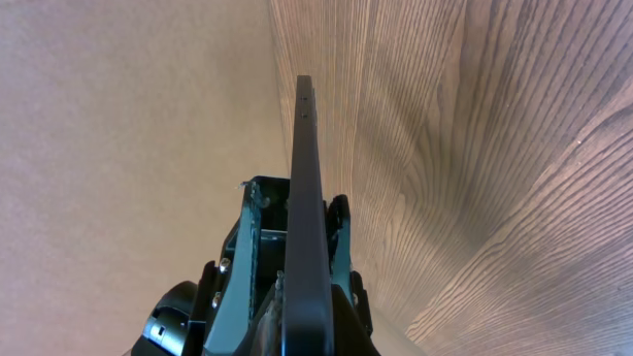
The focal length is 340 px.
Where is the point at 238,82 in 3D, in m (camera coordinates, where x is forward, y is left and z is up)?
(0.474, 0.110, 0.136)

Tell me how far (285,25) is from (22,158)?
0.33 metres

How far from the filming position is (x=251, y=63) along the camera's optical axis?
0.47m

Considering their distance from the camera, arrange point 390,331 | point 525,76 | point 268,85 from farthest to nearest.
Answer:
point 390,331, point 268,85, point 525,76

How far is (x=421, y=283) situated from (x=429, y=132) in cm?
32.1

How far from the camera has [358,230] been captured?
63.6 centimetres

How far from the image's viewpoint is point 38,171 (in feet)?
1.15

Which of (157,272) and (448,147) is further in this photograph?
(157,272)

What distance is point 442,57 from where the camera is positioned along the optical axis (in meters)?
0.30

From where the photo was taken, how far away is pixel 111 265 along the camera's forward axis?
0.50m

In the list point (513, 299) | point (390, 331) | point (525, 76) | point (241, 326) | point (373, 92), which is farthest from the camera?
point (390, 331)

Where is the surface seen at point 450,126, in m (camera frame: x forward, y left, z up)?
(0.338, -0.136, 0.052)

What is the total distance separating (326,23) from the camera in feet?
1.24

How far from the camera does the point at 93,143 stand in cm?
37.7

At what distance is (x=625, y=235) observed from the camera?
274 mm

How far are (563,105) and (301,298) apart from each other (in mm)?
275

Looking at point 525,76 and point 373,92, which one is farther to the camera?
point 373,92

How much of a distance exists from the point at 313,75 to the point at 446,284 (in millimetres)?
373

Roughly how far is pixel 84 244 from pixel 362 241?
451mm

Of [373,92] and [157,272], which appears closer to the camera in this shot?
[373,92]

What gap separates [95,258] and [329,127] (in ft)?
1.25

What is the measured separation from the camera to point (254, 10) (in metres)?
0.42

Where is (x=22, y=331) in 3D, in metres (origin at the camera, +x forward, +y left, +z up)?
(0.448, 0.396, -0.207)
